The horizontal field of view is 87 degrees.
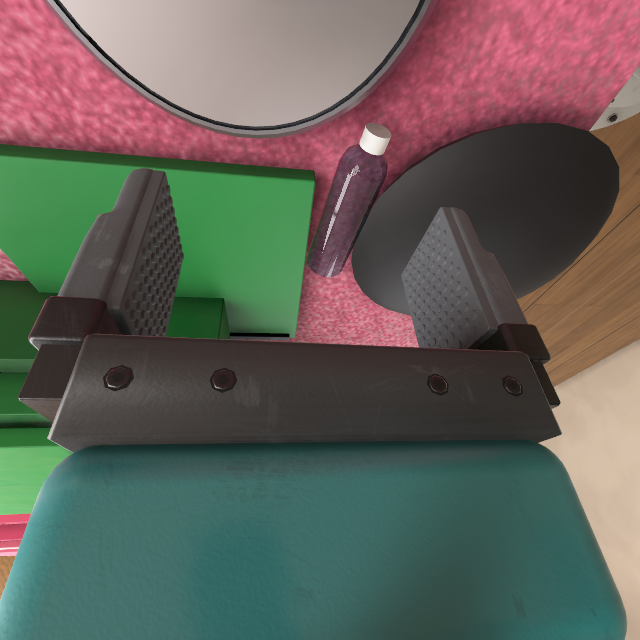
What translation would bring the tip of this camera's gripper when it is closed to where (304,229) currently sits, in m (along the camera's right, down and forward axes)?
(-0.011, -0.062, 0.226)

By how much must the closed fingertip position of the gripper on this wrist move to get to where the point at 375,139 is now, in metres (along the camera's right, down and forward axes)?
(0.049, -0.108, 0.136)

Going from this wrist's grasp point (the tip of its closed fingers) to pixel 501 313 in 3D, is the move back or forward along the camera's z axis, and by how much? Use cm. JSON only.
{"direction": "back", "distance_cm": 3.3}

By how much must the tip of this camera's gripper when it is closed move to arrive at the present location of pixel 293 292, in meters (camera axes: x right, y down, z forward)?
(-0.029, -0.003, 0.312)

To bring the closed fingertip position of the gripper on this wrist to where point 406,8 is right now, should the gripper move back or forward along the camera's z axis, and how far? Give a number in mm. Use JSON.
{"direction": "forward", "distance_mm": 68}

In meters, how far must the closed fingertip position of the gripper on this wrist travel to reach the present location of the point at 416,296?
0.050

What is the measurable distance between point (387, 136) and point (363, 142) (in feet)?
0.062

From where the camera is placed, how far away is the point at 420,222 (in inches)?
12.84

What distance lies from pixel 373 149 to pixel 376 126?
0.76 inches

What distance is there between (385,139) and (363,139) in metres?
0.018

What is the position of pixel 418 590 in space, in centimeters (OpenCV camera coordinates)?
(1.4, 4.0, 4.9)

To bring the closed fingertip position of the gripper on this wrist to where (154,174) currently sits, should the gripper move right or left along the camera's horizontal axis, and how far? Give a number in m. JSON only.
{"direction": "left", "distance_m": 0.044}

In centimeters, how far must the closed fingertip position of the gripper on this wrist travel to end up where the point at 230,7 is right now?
16.3

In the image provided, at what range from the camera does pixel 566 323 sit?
2.011 m

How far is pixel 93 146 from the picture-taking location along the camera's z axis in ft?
0.943

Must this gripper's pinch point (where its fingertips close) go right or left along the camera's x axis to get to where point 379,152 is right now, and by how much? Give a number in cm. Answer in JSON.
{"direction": "right", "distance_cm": 5.4}

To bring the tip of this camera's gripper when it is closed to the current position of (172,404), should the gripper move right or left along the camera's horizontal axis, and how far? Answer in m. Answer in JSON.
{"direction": "left", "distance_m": 0.020}

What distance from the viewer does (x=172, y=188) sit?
0.999ft

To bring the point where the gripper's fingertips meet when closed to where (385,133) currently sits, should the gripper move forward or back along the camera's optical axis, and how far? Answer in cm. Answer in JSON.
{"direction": "forward", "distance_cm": 14.1}

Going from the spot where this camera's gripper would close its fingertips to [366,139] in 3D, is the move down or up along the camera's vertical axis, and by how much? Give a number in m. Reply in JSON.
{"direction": "up", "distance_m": 0.110}
